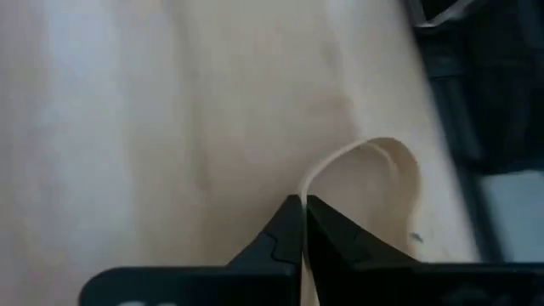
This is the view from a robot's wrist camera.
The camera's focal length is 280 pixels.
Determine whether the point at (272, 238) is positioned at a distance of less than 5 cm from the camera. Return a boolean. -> false
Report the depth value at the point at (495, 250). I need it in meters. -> 0.138 m
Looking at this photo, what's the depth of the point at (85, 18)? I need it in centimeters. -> 10.5 cm
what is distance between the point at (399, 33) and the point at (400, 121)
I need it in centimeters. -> 4.7 cm
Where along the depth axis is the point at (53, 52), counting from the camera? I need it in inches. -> 4.0 in
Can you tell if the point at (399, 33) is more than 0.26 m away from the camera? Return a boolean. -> false
